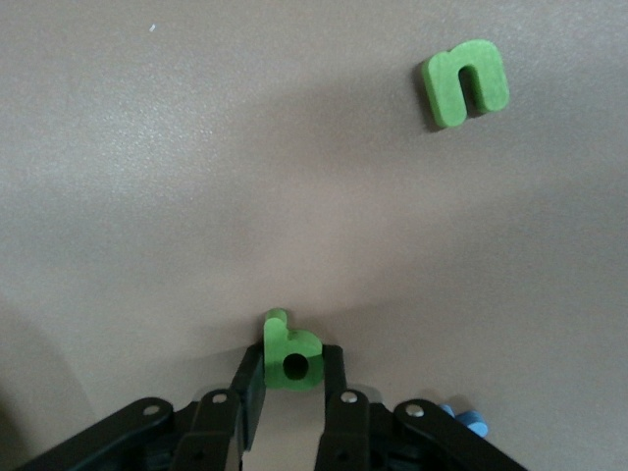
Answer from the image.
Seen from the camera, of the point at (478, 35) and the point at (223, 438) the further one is the point at (478, 35).
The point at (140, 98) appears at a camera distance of 5.2 in.
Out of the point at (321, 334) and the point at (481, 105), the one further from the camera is the point at (321, 334).
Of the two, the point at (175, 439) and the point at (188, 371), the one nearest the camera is the point at (175, 439).
